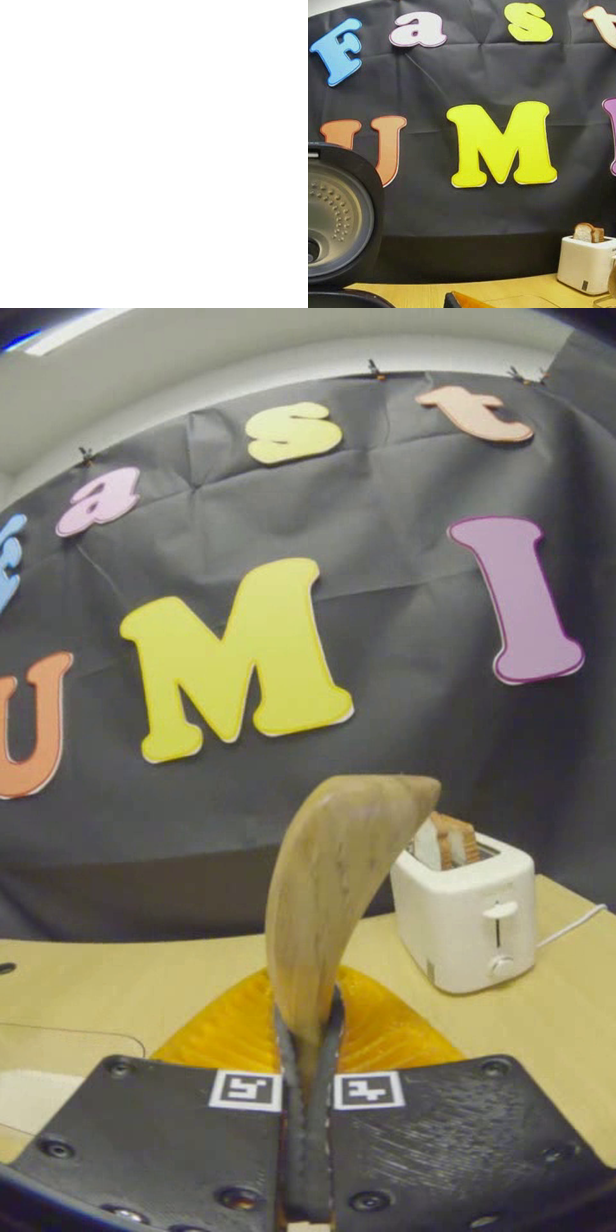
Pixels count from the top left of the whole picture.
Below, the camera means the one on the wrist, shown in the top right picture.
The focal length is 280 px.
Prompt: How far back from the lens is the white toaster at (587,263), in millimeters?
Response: I'd estimate 617 millimeters.

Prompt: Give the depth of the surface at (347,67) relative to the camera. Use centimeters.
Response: Roughly 92.7 centimeters.

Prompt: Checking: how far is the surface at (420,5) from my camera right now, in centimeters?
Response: It's roughly 95.4 centimeters from the lens.

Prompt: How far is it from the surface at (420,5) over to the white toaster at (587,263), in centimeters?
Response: Roughly 113.9 centimeters.

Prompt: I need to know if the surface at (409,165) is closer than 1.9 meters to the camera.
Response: Yes.

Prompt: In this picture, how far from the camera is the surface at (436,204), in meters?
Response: I'd say 0.800 meters.

